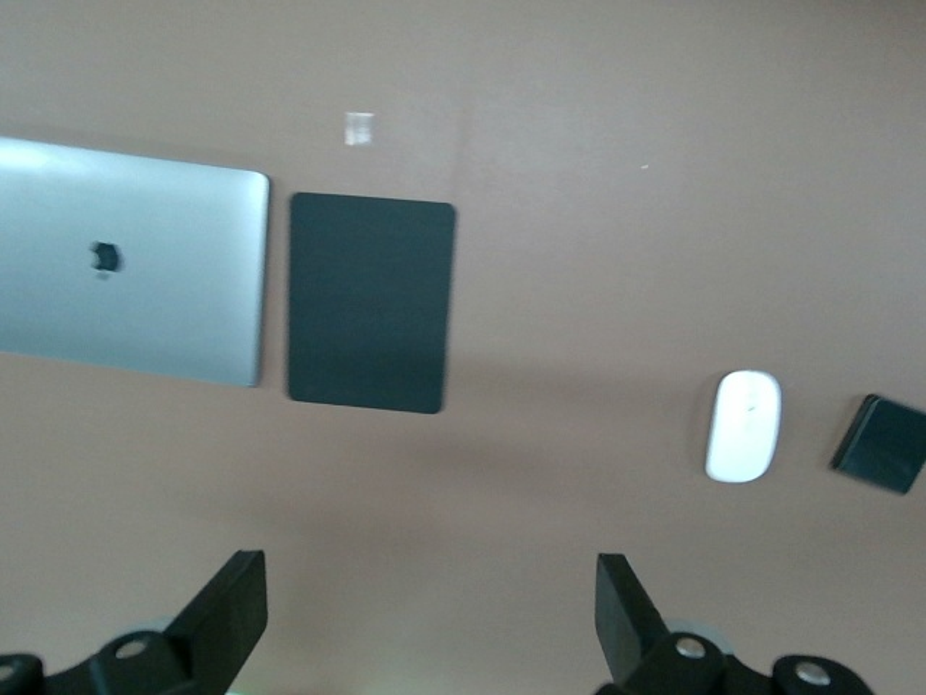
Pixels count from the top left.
Actual length of the mouse at <747, 409>, please. I need it in mm. Reply in plain English. I'd say 114 millimeters.
Width across the mouse at <747, 409>, please. I need it in mm. Reply in plain English. I'd estimate 64 millimeters.
Guess how far the mouse at <747, 409> is from the lens. I need it in mm. Reply in plain English. I'd say 534 millimeters.
